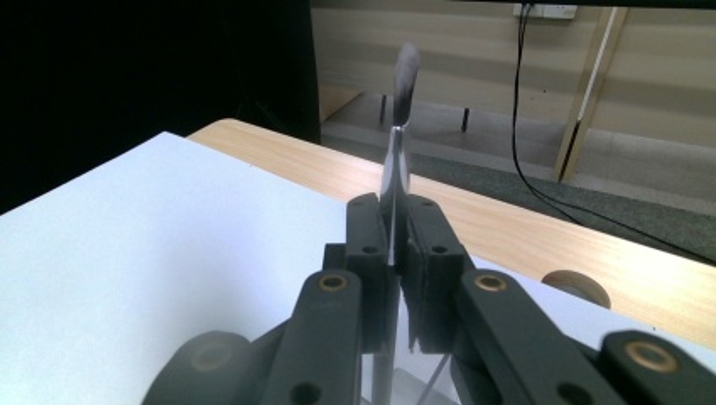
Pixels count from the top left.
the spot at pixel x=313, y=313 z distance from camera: 62 millimeters.
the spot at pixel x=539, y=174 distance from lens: 1478 millimeters.
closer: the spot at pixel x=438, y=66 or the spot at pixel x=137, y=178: The spot at pixel x=137, y=178.
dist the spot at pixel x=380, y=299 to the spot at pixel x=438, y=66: 1450 millimeters.
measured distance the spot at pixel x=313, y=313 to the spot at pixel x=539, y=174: 1604 millimeters.
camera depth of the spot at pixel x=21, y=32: 728 millimeters.
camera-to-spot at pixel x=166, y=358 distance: 256 millimeters.
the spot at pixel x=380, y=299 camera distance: 81 millimeters.
